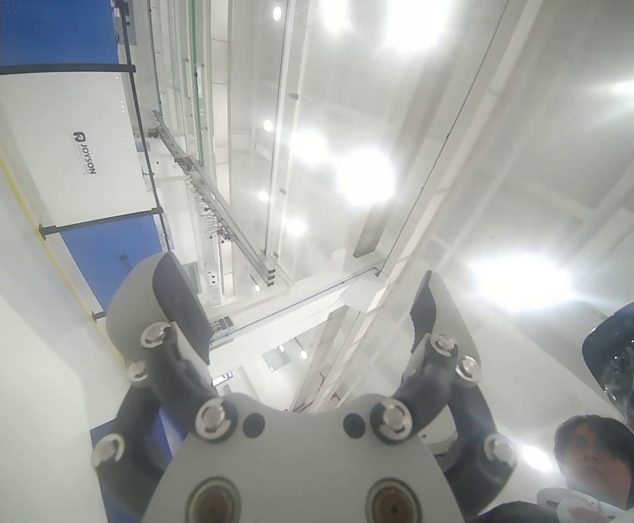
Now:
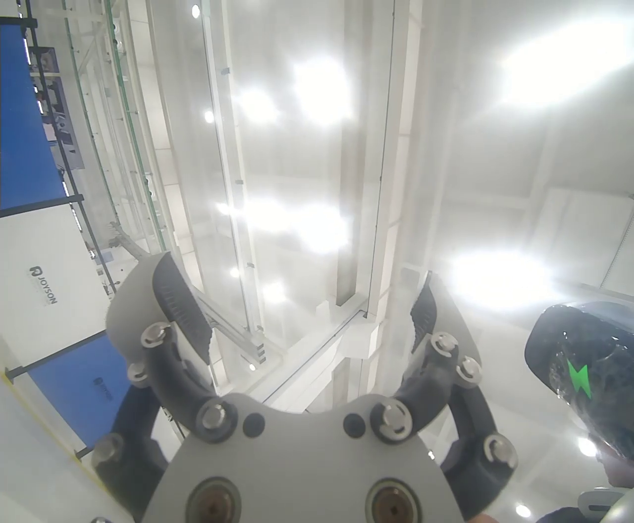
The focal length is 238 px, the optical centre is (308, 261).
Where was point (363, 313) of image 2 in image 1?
[376, 271]
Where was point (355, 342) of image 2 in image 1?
[359, 295]
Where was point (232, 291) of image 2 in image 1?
[256, 212]
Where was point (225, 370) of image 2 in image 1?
[233, 283]
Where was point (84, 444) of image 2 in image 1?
[101, 308]
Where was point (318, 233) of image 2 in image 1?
[359, 178]
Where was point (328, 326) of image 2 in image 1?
[338, 273]
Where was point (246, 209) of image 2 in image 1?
[294, 130]
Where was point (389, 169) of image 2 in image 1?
[460, 128]
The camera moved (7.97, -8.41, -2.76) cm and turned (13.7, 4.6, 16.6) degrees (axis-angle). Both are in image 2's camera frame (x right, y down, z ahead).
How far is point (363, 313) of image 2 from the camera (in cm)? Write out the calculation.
In image 1: (376, 271)
Lens distortion: small
Corrected for the turn = (376, 271) rotated by (-13.7, -4.6, -16.6) degrees = (366, 310)
Parallax in x = 366 - 363 = 3 px, too small to triangulate
Depth ~ 714.4 cm
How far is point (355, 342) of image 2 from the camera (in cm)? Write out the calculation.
In image 1: (359, 295)
Lens distortion: small
Corrected for the turn = (359, 295) rotated by (-13.7, -4.6, -16.6) degrees = (358, 340)
Parallax in x = 358 - 355 = 3 px, too small to triangulate
Depth ~ 642.2 cm
